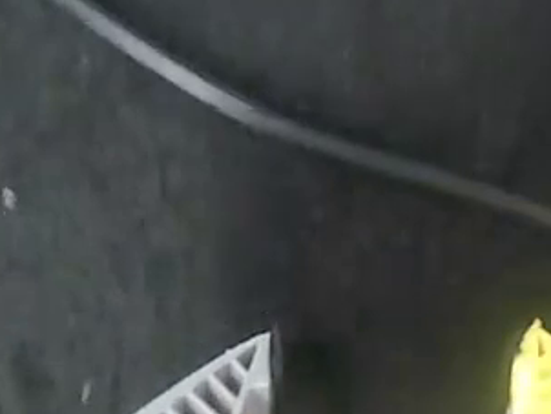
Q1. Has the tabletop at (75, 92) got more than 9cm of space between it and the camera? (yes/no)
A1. Yes

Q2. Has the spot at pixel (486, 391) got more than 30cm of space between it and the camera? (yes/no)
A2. No

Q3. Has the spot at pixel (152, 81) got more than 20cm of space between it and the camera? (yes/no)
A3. No

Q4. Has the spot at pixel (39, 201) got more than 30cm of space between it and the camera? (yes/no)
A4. No

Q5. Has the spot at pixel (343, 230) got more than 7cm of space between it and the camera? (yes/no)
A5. Yes

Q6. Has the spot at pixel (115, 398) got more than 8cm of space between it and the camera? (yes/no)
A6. Yes

